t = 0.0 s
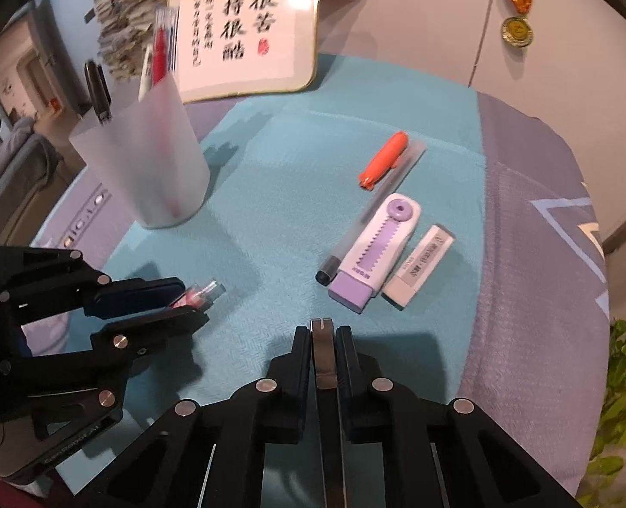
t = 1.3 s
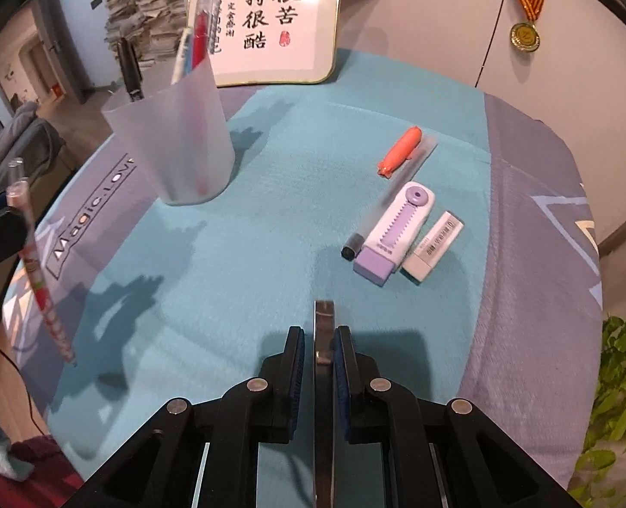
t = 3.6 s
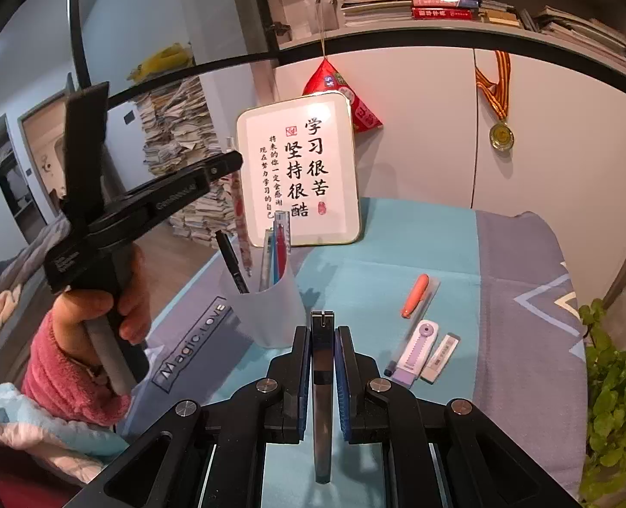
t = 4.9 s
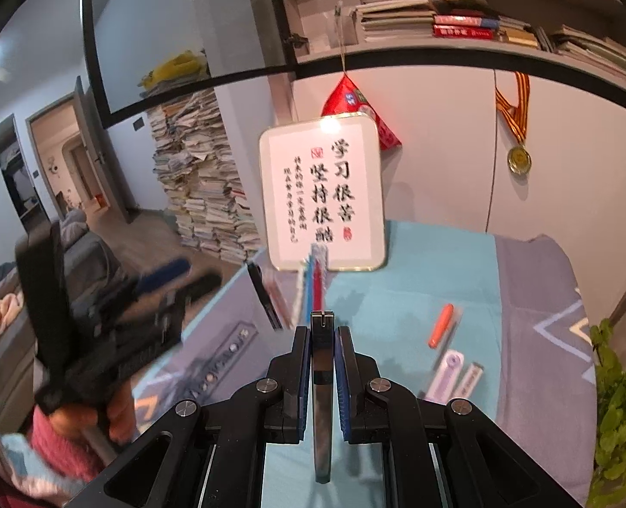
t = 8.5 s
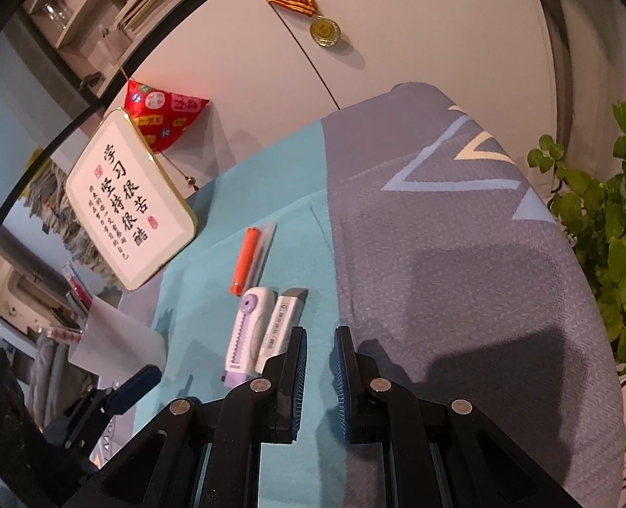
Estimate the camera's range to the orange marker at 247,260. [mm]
232
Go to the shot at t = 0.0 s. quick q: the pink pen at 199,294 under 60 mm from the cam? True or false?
False
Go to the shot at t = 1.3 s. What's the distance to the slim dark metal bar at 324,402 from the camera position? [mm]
115
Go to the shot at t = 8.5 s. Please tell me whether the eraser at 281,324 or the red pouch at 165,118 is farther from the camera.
red pouch
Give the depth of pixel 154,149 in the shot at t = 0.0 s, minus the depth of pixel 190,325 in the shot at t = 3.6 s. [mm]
-215
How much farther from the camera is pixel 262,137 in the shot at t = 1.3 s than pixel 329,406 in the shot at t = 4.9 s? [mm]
98
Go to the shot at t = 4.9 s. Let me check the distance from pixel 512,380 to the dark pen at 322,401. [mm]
243
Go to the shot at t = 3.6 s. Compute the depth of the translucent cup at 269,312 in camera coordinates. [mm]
247
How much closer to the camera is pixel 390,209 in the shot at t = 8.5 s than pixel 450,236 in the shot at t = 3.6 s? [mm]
188
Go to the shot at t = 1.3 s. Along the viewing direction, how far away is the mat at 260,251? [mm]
162
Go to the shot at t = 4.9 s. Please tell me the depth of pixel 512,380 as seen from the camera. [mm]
207
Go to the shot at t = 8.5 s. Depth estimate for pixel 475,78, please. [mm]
386
